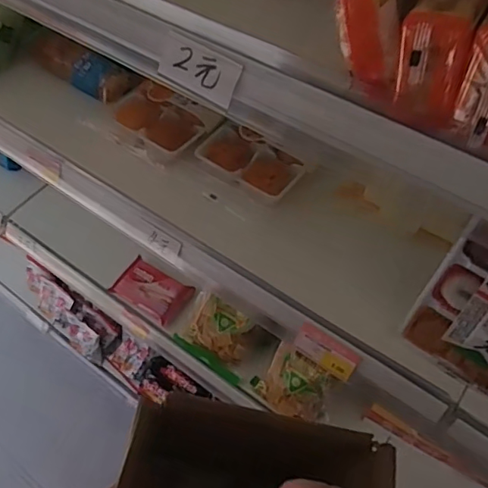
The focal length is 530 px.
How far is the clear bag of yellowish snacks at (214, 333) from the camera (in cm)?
97.4
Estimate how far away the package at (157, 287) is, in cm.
105.2
